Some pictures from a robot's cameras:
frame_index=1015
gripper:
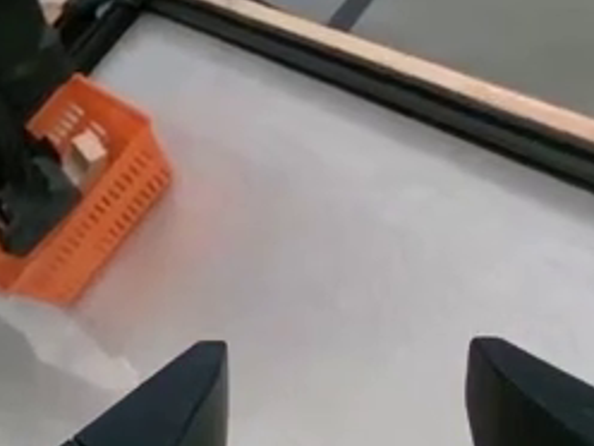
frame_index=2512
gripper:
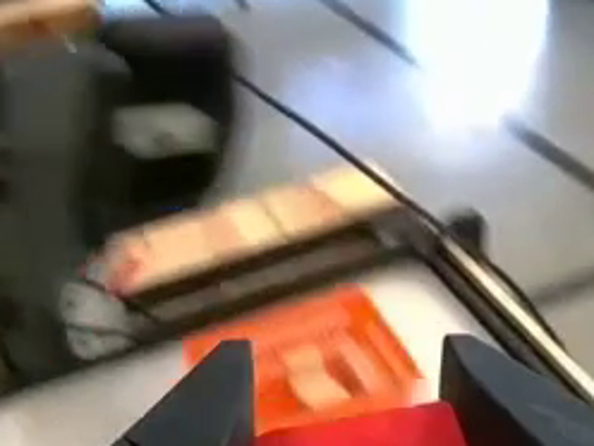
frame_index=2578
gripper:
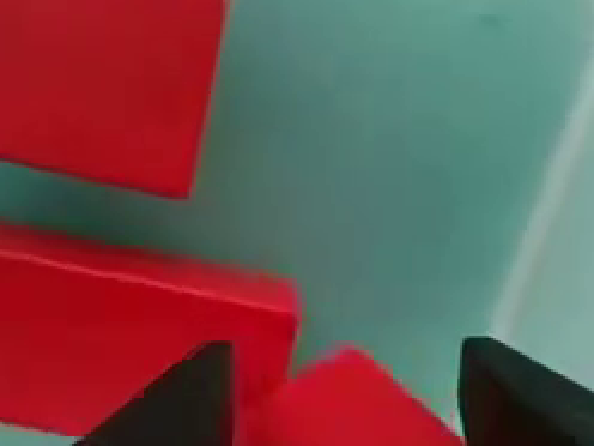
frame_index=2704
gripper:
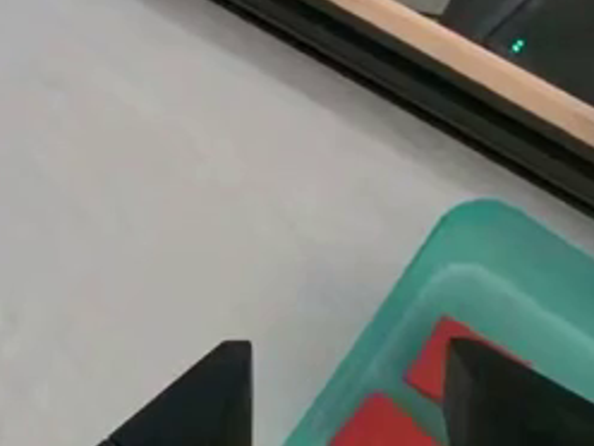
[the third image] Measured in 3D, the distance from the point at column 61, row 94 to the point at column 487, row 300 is 8.4 cm.
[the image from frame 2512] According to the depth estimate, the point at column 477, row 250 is 75.0 cm from the camera.
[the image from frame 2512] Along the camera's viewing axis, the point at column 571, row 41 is 325.5 cm out.
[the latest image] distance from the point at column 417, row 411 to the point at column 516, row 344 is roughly 5.1 cm
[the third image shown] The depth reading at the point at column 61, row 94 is 11.2 cm.
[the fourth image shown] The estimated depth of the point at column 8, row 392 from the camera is 33.9 cm.
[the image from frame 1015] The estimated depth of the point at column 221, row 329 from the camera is 50.1 cm.
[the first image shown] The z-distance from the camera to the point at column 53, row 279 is 54.3 cm.
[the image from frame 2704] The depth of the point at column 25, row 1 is 38.3 cm.
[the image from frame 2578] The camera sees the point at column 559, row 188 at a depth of 14.1 cm.
